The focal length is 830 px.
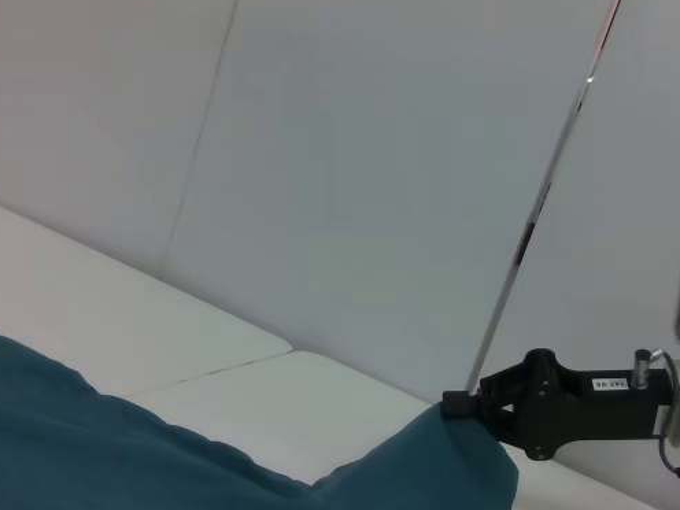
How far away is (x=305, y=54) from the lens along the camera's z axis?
902 mm

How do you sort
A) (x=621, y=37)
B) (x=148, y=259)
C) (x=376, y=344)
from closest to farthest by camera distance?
(x=621, y=37) < (x=376, y=344) < (x=148, y=259)

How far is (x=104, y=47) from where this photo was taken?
1005 mm

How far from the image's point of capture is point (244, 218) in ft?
3.078

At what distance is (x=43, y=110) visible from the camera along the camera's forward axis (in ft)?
3.418

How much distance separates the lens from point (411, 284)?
0.857 metres

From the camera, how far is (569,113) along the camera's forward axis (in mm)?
792

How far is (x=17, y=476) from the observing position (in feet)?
1.505

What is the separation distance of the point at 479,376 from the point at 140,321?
1.106 feet

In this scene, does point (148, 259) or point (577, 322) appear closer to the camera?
point (577, 322)

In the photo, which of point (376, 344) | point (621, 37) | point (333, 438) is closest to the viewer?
point (333, 438)

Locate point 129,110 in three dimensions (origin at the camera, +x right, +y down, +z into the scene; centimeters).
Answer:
(-25.2, -17.3, 99.6)

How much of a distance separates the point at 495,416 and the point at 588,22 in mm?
399

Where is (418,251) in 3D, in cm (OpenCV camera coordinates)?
(8.0, -0.3, 85.3)

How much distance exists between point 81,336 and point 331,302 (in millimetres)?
282

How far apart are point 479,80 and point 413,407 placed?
32.5 cm

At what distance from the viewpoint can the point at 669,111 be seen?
2.486 feet

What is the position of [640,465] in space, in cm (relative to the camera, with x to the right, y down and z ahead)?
(27.5, 19.4, 78.2)

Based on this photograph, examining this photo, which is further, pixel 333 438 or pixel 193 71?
pixel 193 71

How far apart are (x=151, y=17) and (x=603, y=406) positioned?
0.689m

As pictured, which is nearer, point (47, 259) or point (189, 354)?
point (189, 354)

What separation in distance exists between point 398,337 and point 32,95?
0.561 meters

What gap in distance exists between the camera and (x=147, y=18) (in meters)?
0.981
